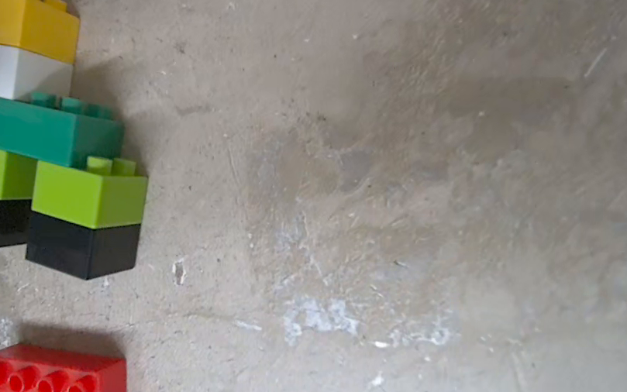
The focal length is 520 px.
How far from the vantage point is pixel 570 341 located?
180mm

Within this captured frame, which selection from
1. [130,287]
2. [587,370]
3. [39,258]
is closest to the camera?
[587,370]

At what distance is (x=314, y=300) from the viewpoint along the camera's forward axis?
7.93 inches

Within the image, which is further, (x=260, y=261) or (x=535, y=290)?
(x=260, y=261)

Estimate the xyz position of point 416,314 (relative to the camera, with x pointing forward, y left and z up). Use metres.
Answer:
(0.192, -0.036, -0.040)

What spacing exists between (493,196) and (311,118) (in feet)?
0.226

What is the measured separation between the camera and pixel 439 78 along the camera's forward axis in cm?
18.9

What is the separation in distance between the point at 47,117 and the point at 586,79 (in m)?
0.190

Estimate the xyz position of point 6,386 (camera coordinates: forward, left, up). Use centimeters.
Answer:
(22.0, 13.8, -8.0)

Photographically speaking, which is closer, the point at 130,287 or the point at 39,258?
the point at 39,258

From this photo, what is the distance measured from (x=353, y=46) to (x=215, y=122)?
0.201ft

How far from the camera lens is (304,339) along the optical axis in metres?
0.203

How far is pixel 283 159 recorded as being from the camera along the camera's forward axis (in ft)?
0.669

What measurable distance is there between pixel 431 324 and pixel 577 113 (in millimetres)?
80

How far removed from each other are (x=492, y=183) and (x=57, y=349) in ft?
0.657

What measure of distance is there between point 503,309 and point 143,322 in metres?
0.144

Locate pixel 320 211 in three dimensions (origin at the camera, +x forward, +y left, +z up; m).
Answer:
(0.200, -0.002, -0.006)

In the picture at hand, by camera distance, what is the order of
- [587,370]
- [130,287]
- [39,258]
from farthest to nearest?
[130,287] > [39,258] > [587,370]

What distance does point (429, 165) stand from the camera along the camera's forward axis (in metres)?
0.190

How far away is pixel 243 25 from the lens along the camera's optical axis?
207 mm

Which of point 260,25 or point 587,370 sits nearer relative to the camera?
point 587,370

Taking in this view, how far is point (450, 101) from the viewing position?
188 mm

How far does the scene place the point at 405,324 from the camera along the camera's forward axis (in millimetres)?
193
